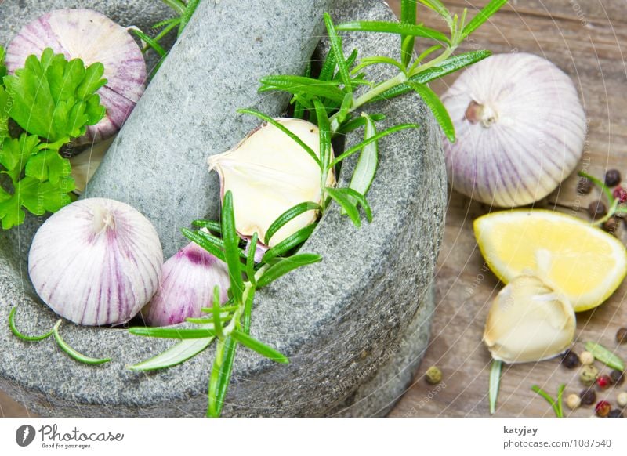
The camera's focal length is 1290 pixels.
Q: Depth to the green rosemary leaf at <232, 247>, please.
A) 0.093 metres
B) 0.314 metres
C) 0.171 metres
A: B
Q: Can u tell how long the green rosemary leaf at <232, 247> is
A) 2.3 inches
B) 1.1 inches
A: B
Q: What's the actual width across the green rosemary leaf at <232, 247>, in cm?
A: 0.3 centimetres
